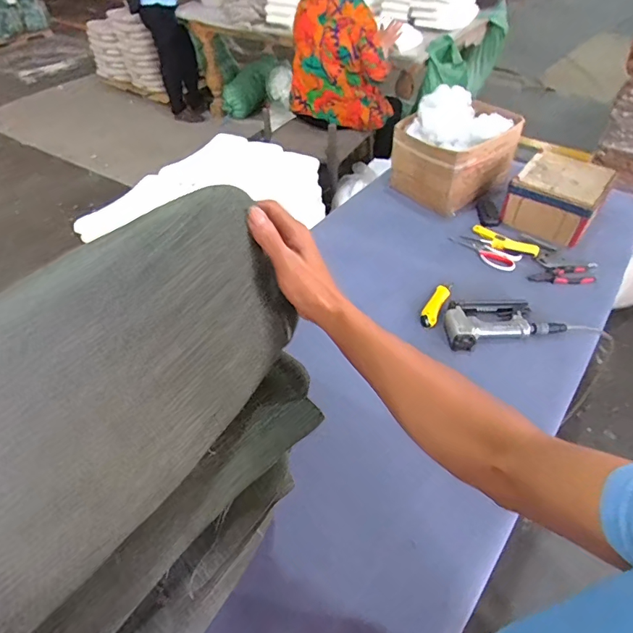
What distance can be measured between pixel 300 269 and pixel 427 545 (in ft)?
1.584

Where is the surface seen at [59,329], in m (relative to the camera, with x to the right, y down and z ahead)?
(-0.160, 0.008, 0.269)

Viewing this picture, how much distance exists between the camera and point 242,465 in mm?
437

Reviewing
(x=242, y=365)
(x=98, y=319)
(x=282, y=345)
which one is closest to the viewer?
(x=98, y=319)

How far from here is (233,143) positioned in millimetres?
2246

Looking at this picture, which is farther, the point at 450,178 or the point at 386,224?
the point at 386,224

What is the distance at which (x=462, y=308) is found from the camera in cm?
100.2

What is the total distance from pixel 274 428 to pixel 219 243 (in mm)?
199

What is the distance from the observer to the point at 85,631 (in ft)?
1.141

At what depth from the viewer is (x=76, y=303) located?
276 mm

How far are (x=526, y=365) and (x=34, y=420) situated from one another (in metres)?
0.888

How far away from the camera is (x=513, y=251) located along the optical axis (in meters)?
1.126

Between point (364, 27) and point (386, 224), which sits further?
point (364, 27)

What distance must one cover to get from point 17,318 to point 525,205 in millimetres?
1215

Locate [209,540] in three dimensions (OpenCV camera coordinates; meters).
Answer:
(-0.105, 0.221, 0.426)

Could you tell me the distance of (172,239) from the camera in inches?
12.80

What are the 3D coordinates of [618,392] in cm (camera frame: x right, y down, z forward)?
(115.6, 29.3, 165.5)

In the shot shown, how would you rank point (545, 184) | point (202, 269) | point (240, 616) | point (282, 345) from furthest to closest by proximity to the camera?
point (545, 184), point (240, 616), point (282, 345), point (202, 269)

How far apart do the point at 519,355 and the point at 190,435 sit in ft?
2.510

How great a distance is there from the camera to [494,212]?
128.0 centimetres

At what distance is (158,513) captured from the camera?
39.3 centimetres

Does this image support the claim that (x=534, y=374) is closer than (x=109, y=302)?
No

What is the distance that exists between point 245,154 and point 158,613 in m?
2.104
